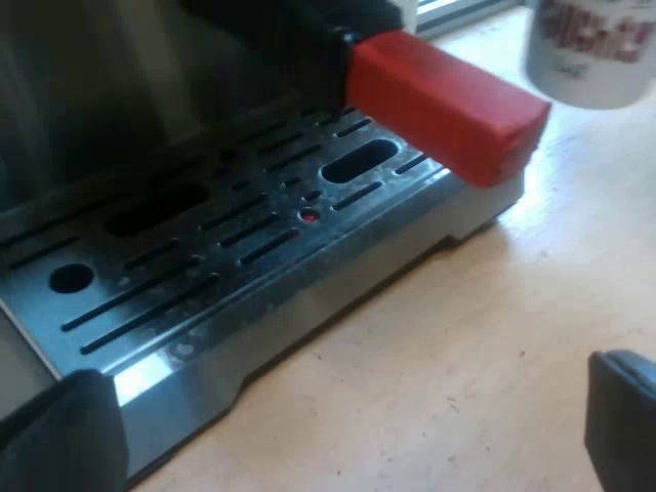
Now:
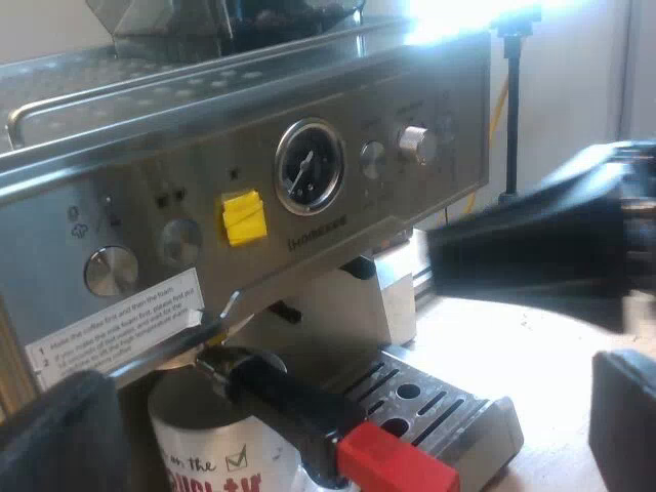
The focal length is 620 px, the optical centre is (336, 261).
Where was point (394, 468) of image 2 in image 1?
[446, 85]
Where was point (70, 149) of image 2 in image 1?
out of view
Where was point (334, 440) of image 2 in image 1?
[348, 37]
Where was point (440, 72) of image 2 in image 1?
out of view
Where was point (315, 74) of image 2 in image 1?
out of view
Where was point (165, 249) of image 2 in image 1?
out of view
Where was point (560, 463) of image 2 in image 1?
[557, 224]
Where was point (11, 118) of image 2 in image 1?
out of view
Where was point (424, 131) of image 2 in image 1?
out of view
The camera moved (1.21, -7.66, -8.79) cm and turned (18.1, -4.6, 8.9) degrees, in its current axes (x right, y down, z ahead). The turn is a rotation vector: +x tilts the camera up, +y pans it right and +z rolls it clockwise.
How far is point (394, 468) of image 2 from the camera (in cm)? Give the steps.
In image 1: (446, 85)
Lens distortion: small
With the camera's turn undone = (446, 85) rotated by (-18.1, 4.6, -8.9) degrees = (480, 265)
Parallax in y = 265 − 468 = -203 px
Pixels from centre = 265 − 261 = 4 px
Depth = (focal length × move down − pixels from centre × move ahead) / parallax = (620 × (-7.66) − 4 × (-8.79)) / (-203) = (-4749.2 − (-35.16)) / (-203) = -4714.04 / (-203) = 23.2 cm
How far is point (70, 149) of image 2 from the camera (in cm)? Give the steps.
In image 1: out of view, so can't triangulate
Depth ≈ 20.9 cm
